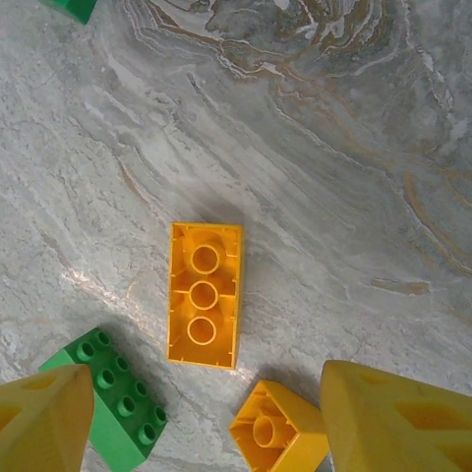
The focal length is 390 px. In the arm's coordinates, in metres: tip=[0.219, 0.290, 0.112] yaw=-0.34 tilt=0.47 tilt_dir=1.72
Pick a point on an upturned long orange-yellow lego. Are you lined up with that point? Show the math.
Upturned long orange-yellow lego: pixel (204, 295)
Where the gripper would land: (252, 302)
Error right in the image: about -0.019 m
Error up in the image: about 0.007 m
Image right, in the arm's axes = (cos(yaw), sin(yaw)) = (cos(-0.34), sin(-0.34)) = (0.943, -0.333)
Image up, in the arm's axes = (-sin(yaw), cos(yaw)) = (0.333, 0.943)
Move = error right * image right + error up * image up = -0.019 * (0.943, -0.333) + 0.007 * (0.333, 0.943) = (-0.016, 0.013) m
New position = tip + move = (0.219, 0.290) + (-0.016, 0.013) = (0.203, 0.303) m
Distance to move = sqrt((-0.016)^2 + 0.013^2) = 0.021 m
Lined up (within 0.02 m)? 0.021 >= 0.02, so no
